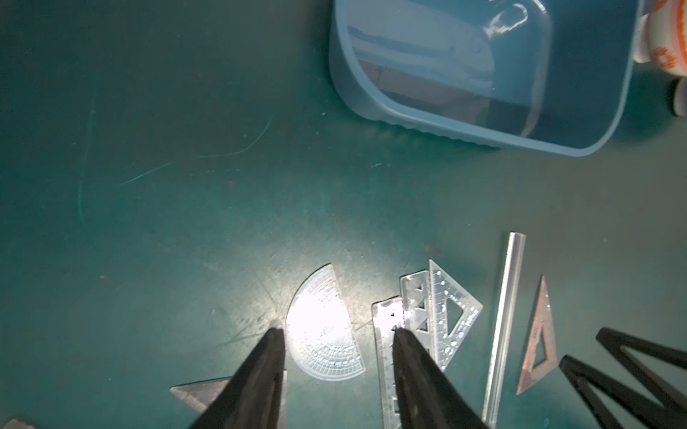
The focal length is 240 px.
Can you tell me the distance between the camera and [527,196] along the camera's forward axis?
26.2 cm

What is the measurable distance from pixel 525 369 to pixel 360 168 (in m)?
0.308

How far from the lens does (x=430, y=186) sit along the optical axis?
227mm

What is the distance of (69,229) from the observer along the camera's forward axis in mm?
156

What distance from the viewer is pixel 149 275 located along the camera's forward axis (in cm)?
17.1

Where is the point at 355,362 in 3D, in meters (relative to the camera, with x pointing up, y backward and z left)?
(-0.134, -0.224, -0.014)

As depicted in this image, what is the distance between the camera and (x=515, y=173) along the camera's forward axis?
25.4cm

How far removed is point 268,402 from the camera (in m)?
0.078

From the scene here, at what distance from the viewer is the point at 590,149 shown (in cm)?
18.4

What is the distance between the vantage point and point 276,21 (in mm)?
177

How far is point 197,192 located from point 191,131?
0.040m

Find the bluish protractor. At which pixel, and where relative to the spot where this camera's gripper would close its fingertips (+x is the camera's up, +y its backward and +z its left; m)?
(319, 296), offset (-0.021, -0.111, 0.018)

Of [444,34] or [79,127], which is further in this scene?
[444,34]

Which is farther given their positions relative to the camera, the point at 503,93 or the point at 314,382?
the point at 503,93

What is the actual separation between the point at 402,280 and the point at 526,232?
158 millimetres

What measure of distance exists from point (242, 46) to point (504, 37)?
0.238 meters

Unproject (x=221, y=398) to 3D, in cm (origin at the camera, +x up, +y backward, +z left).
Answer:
(-4.6, -6.2, 3.1)
